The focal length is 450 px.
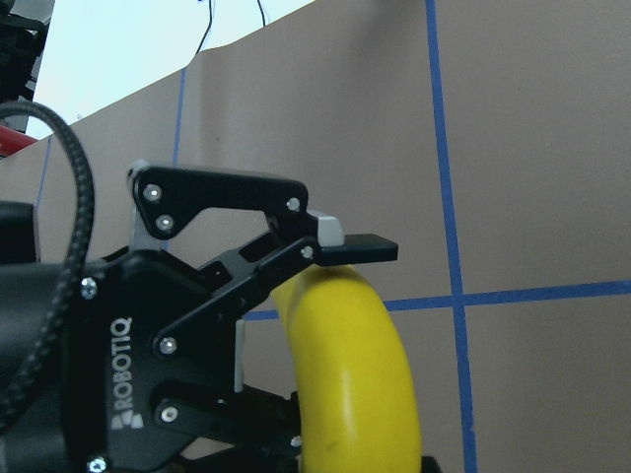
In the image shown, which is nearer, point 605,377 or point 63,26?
point 605,377

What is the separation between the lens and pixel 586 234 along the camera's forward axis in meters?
0.35

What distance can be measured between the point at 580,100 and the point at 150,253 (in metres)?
0.38

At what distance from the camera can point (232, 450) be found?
0.16m

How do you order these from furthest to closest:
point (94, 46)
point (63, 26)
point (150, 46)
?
point (63, 26)
point (94, 46)
point (150, 46)

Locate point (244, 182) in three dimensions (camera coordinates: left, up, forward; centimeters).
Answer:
(2.4, 1.8, 15.3)

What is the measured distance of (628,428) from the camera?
1.017 feet

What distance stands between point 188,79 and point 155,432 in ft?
2.15

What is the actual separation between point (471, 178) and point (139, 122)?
0.57 metres

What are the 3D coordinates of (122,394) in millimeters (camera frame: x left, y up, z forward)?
(60, -49, 140)

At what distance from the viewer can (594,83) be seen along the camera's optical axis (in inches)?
14.84

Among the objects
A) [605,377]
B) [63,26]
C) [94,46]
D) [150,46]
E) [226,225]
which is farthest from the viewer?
[63,26]

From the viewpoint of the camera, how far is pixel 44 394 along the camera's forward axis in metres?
0.13

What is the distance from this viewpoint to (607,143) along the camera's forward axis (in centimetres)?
36.0

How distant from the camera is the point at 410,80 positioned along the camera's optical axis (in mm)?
479

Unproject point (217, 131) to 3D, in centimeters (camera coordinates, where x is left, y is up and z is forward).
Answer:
(13.7, 14.5, 63.5)

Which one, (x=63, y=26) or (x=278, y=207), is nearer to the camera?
(x=278, y=207)

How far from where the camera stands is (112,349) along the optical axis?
13.9cm

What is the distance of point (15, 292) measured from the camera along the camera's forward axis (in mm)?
132

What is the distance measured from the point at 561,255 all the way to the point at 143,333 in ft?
1.08

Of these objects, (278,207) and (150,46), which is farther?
(150,46)

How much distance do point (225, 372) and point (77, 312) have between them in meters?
0.05

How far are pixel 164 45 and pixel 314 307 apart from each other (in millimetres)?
971
